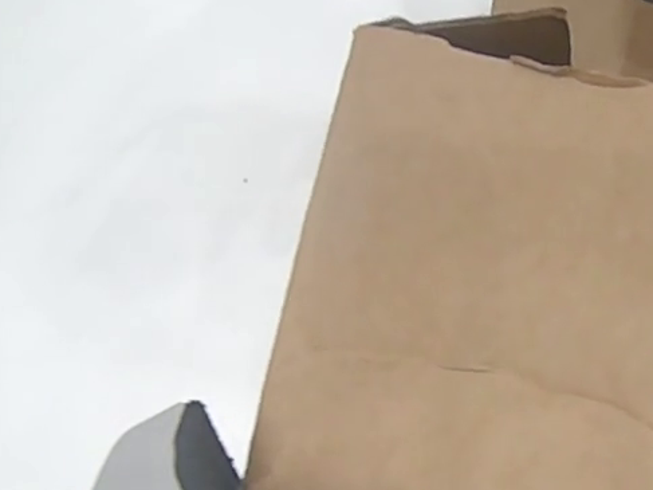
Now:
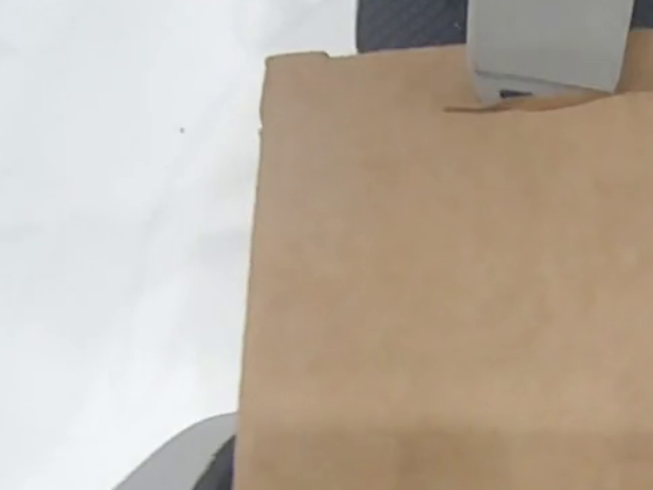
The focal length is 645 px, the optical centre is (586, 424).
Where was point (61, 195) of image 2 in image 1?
[133, 228]
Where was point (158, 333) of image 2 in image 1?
[222, 362]
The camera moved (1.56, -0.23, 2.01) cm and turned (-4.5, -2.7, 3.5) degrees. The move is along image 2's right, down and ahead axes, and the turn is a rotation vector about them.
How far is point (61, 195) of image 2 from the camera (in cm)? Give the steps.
Same point in image 1: (133, 228)
Lens distortion: too large to triangulate
Depth ≈ 18.4 cm
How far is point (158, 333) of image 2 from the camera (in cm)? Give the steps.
Same point in image 1: (222, 362)
Lens distortion: too large to triangulate
Depth ≈ 16.9 cm
